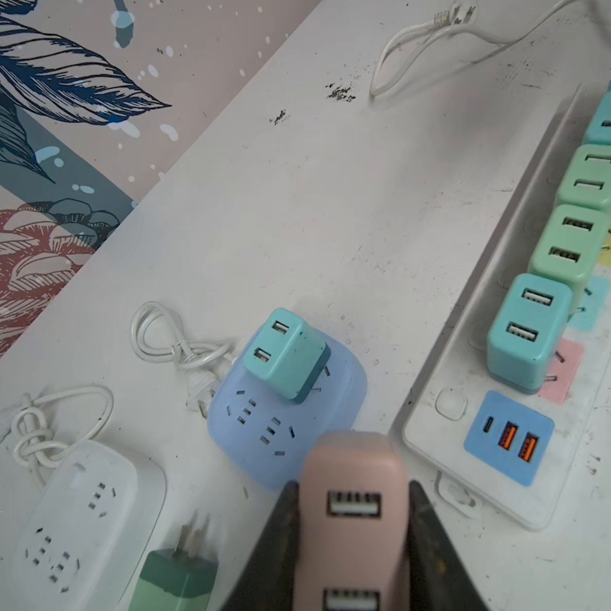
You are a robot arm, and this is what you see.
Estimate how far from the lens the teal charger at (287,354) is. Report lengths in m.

0.201 metres

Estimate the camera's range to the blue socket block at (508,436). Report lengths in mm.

177 millimetres

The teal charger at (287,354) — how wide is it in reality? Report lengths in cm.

4.7 centimetres

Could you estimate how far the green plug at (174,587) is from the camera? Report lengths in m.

0.204 metres

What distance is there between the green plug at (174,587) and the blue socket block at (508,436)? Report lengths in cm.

20.9 centimetres

